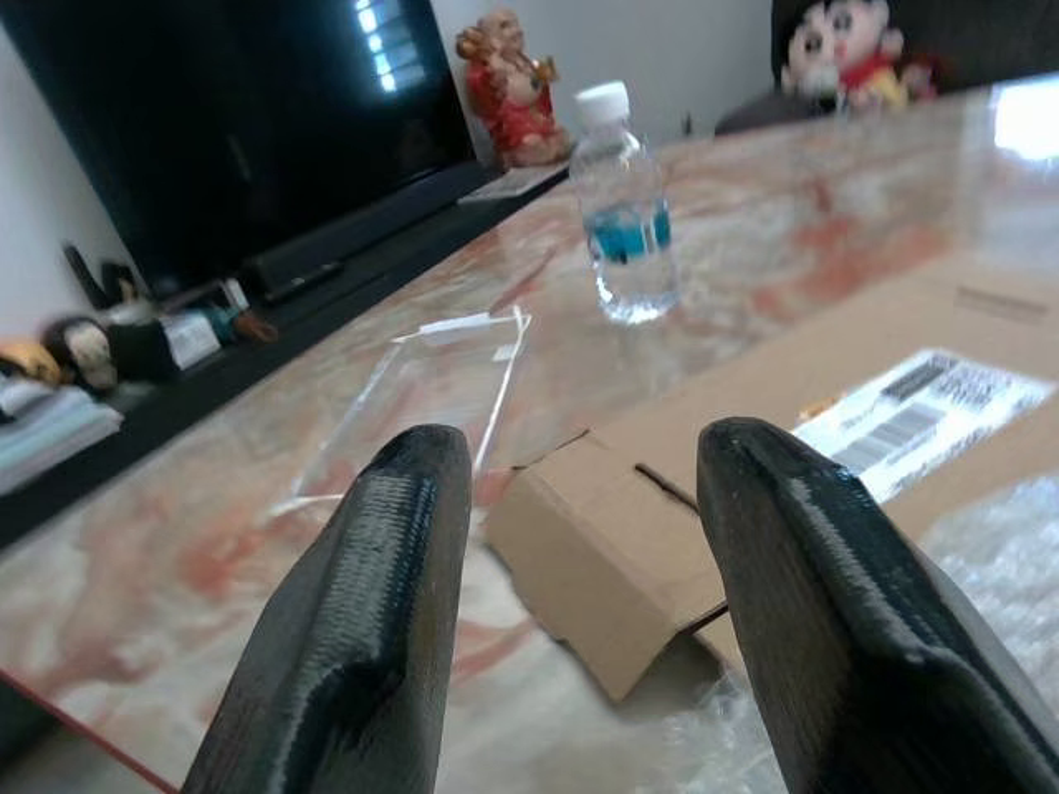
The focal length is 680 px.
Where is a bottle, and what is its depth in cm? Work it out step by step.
Pixel: (616, 174)
Endpoints: (596, 87), (648, 319)
Apparent span = √((648 − 596)² + (319 − 87)²) = 238 px
Physical span ≈ 13.8 cm
Depth = focal length × physical span ÷ apparent span = 680 × 13.8 ÷ 238 = 39.4 cm
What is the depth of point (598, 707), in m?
0.19
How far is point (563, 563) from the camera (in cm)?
23.4
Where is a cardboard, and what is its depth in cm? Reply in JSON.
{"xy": [604, 553], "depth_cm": 22.4}
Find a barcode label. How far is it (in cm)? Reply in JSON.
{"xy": [917, 420], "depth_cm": 24.8}
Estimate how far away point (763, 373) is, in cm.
30.4
